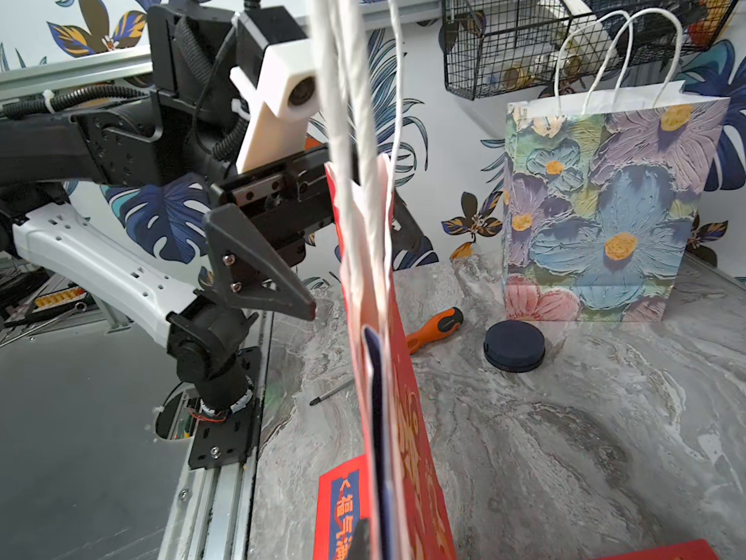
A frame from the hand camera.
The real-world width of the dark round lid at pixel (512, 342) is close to 7.9 cm.
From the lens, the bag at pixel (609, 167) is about 46.2 cm away.
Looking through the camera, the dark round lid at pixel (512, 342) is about 53.9 cm away.
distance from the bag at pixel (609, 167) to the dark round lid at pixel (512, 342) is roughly 23.0 cm
